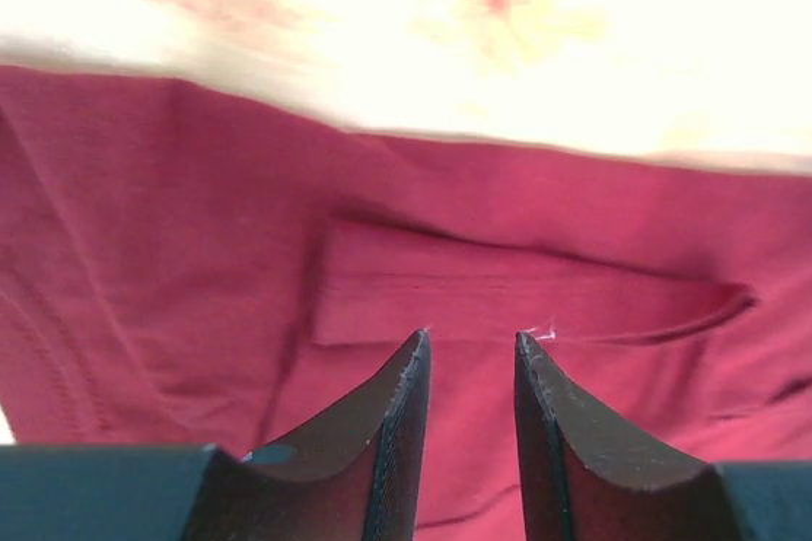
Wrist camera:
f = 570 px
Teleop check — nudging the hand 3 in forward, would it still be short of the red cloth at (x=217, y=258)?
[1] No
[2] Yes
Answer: [1] No
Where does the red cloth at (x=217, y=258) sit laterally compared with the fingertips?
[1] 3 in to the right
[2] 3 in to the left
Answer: [2] 3 in to the left
